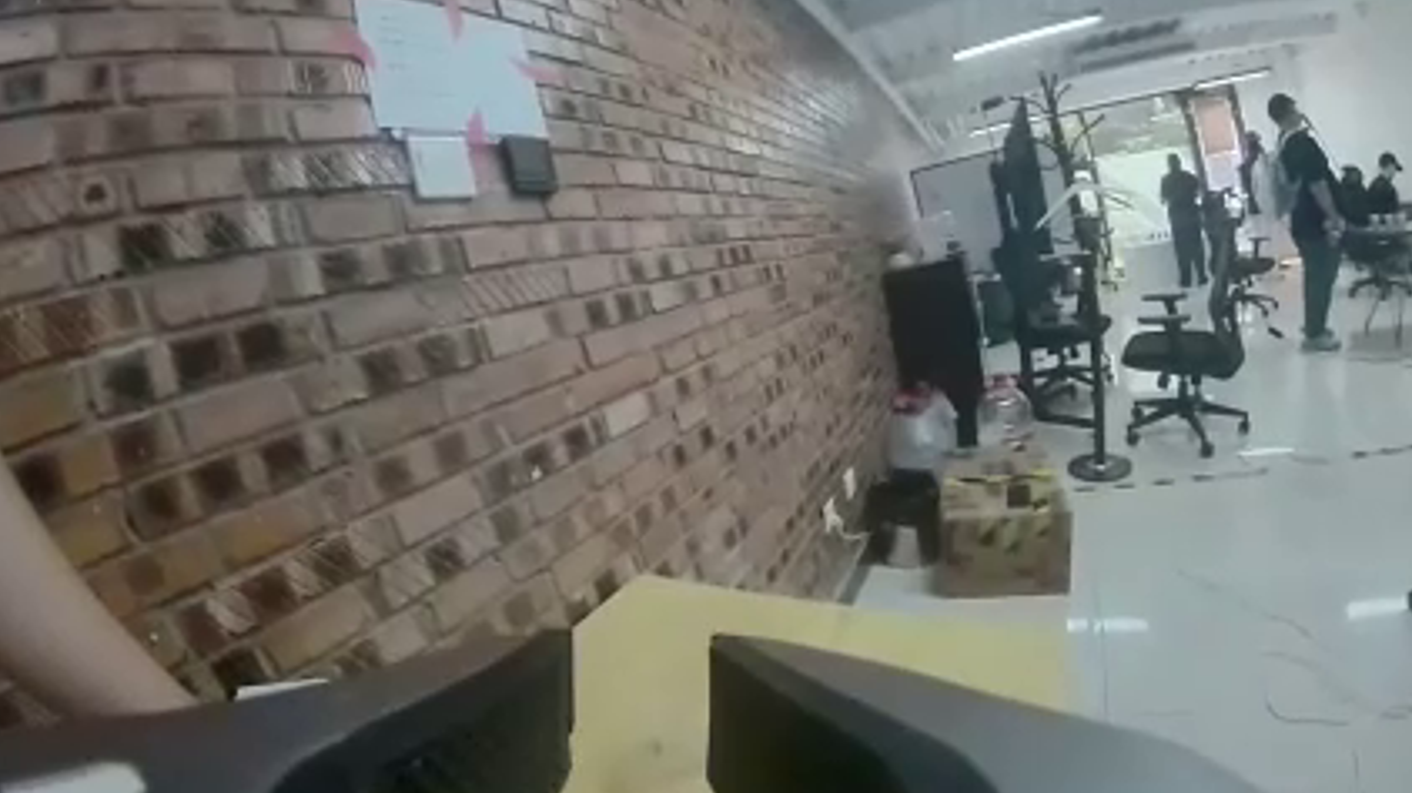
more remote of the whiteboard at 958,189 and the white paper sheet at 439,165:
The whiteboard
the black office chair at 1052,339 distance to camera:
220.0 cm
